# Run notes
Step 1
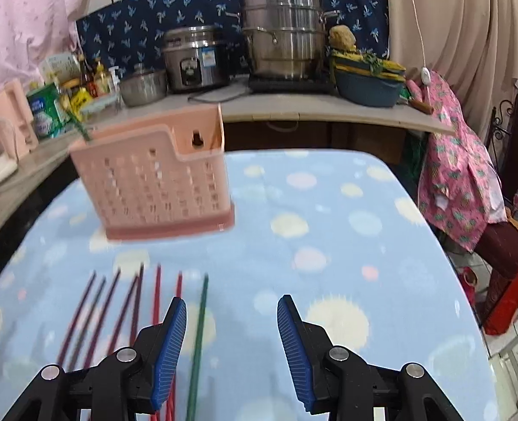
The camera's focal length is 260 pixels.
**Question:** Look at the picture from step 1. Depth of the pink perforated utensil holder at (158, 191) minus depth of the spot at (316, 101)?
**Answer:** -17.4 inches

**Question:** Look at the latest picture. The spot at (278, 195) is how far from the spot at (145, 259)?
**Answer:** 8.3 inches

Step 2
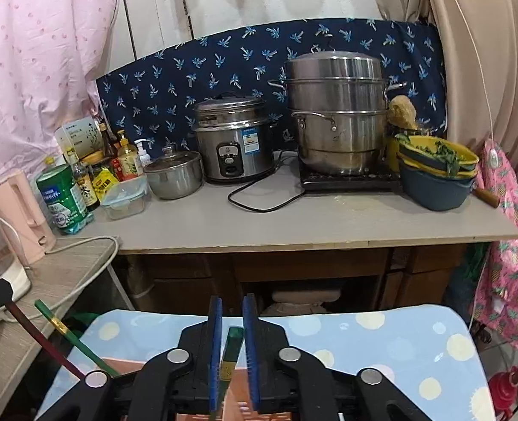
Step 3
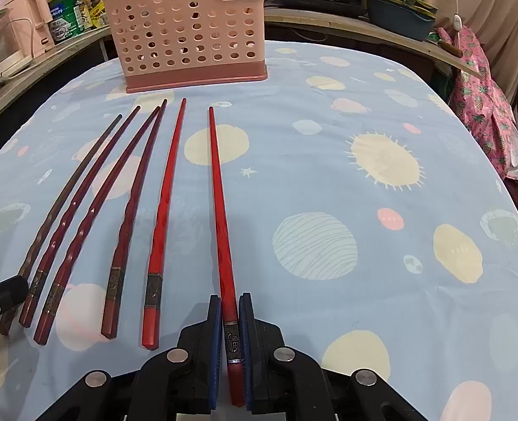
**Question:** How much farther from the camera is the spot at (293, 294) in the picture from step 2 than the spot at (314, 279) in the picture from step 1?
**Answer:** 29.1 inches

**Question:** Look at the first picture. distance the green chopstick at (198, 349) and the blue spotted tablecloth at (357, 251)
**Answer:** 8.2 inches

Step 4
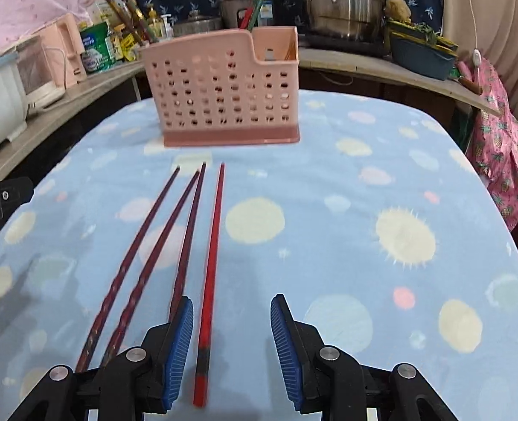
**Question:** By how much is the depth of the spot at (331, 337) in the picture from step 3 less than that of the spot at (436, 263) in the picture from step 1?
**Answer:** 6.2 inches

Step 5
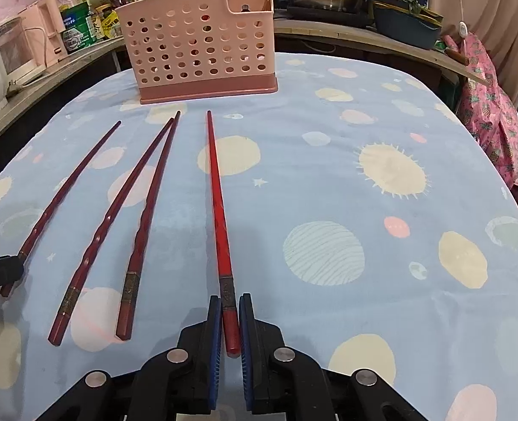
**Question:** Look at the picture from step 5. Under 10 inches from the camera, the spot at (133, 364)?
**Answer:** Yes

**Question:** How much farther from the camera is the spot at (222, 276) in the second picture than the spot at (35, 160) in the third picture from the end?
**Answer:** 21.2 inches

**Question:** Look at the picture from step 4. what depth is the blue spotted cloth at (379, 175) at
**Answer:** 10.9 inches

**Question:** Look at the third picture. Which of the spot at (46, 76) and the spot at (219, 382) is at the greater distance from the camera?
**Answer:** The spot at (46, 76)

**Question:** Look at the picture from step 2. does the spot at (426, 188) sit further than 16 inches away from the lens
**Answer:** Yes

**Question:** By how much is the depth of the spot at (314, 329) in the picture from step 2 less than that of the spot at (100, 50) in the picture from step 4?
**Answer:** 12.5 inches

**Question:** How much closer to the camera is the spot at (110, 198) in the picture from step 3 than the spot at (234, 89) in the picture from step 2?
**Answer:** 30.5 inches

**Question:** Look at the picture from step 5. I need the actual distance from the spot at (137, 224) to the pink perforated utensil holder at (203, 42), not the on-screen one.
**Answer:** 9.0 inches

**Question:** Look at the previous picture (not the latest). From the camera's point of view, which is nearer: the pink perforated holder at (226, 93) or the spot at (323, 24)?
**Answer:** The pink perforated holder at (226, 93)

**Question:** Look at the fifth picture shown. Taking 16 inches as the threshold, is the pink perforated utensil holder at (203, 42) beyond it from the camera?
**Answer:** No

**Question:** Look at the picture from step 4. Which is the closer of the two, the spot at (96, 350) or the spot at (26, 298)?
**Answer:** The spot at (96, 350)

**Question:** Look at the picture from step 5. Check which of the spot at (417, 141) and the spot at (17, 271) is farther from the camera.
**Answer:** The spot at (417, 141)

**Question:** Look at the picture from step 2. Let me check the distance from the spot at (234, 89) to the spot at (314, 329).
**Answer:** 34.9 inches

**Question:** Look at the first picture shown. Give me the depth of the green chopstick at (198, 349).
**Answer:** 8.2 inches

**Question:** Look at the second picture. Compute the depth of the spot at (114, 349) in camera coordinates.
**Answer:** 14.0 inches

